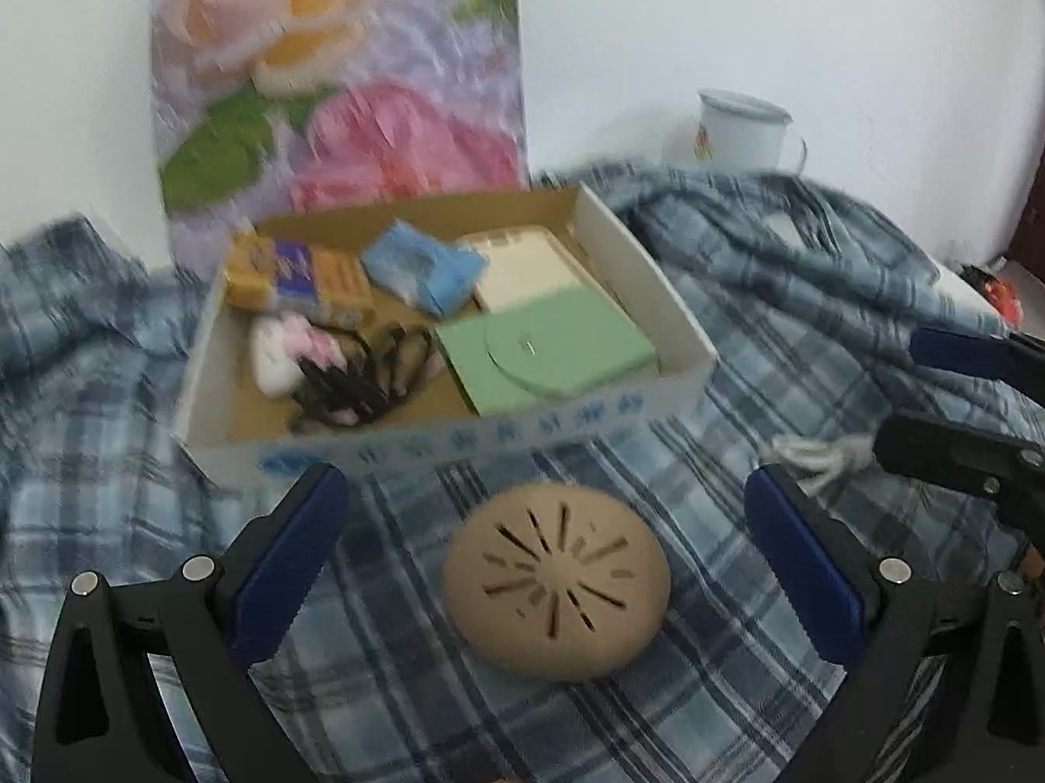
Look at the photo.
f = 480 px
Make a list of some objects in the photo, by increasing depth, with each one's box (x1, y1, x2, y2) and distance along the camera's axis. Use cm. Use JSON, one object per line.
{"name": "brown round object", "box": [443, 483, 670, 682], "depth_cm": 15.0}
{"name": "white cardboard box", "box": [175, 188, 717, 489], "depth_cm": 17.4}
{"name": "white and pink toy", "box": [250, 313, 346, 398], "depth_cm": 20.9}
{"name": "black cable", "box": [289, 324, 439, 432], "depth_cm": 23.5}
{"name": "blue plastic packet", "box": [360, 220, 486, 318], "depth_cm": 25.5}
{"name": "beige notebook", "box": [458, 226, 607, 313], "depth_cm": 31.5}

